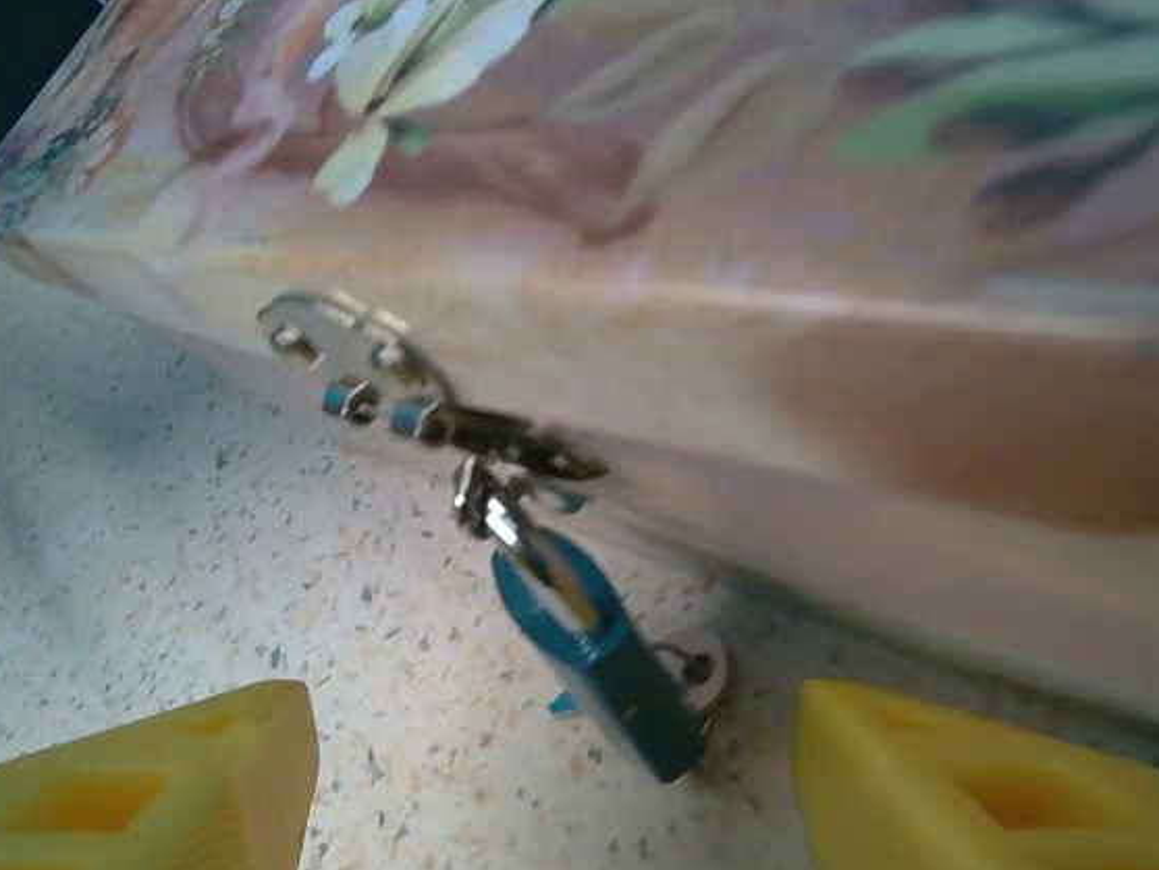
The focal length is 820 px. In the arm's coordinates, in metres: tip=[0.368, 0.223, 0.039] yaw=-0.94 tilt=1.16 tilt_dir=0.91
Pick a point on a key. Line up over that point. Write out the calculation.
Key: pixel (698, 671)
Going straight down, the gripper lands at: (670, 772)
Error right in the image ≈ 0.007 m
Error up in the image ≈ 0.012 m
Image right, in the arm's axes = (cos(yaw), sin(yaw)) = (cos(-0.94), sin(-0.94)) = (0.590, -0.808)
Image up, in the arm's axes = (-sin(yaw), cos(yaw)) = (0.808, 0.590)
Move = error right × image right + error up × image up = 0.007 × (0.590, -0.808) + 0.012 × (0.808, 0.590) = (0.014, 0.001) m
Target = tip + move = (0.368, 0.223) + (0.014, 0.001) = (0.382, 0.224) m
Distance to move = √(0.014² + 0.001²) = 0.014 m
Already lined up (within 0.02 m)? 0.014 < 0.02, so yes
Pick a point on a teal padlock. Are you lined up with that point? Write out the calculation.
Teal padlock: pixel (605, 657)
Going straight down, the gripper lands at: (670, 772)
Error right in the image ≈ 0.013 m, after correcting for the viewing angle (in raw pixels, the point is left of the landing spot)
Error up in the image ≈ 0.002 m
Image right, in the arm's axes = (cos(yaw), sin(yaw)) = (cos(-0.94), sin(-0.94)) = (0.590, -0.808)
Image up, in the arm's axes = (-sin(yaw), cos(yaw)) = (0.808, 0.590)
Move = error right × image right + error up × image up = 0.013 × (0.590, -0.808) + 0.002 × (0.808, 0.590) = (0.009, -0.009) m
Target = tip + move = (0.368, 0.223) + (0.009, -0.009) = (0.377, 0.214) m
Distance to move = √(0.009² + (-0.009)²) = 0.013 m
Lined up (within 0.02 m)? 0.013 < 0.02, so yes
